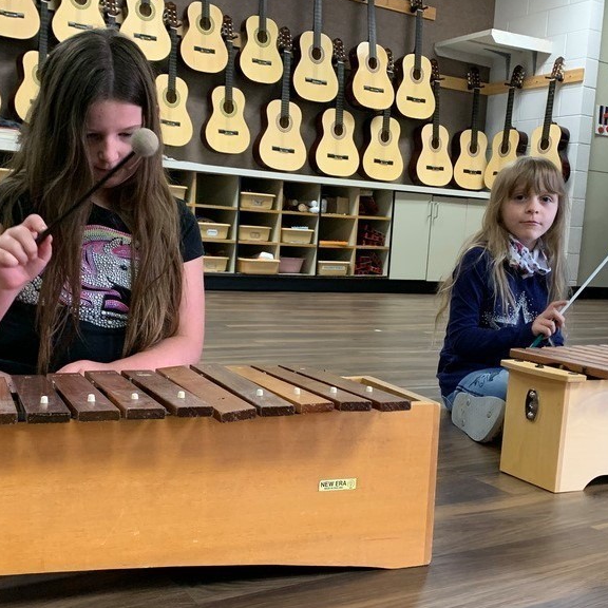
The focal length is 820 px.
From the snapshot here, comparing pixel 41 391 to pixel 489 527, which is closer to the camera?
pixel 41 391

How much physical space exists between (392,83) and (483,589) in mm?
5923

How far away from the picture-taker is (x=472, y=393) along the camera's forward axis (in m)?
2.27

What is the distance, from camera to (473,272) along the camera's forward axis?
92.3 inches

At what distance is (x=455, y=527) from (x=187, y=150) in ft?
16.3

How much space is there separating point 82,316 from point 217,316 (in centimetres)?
270

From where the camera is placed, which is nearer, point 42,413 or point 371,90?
point 42,413

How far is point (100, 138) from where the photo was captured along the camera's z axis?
1482 mm

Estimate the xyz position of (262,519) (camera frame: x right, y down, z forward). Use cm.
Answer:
(-7, 34, 127)

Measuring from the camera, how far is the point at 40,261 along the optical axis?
1.21m

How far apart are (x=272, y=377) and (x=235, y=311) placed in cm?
315

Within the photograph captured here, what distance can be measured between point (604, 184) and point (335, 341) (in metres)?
4.48

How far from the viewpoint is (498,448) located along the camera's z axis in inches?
85.9

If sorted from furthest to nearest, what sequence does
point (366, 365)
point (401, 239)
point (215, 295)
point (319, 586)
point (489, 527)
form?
point (401, 239) > point (215, 295) > point (366, 365) > point (489, 527) > point (319, 586)

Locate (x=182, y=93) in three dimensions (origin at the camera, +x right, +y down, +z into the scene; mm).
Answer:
(-851, -1469, 5795)

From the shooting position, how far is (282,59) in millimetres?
6251

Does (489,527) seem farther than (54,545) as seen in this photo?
Yes

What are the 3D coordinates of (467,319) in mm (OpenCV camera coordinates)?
(467, 44, 2331)

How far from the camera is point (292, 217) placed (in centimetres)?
637

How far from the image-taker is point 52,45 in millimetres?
5613

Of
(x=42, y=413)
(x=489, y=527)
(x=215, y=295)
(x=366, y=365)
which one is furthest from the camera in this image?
(x=215, y=295)

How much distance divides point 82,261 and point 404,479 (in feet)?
2.40

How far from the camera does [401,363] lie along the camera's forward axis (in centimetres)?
322
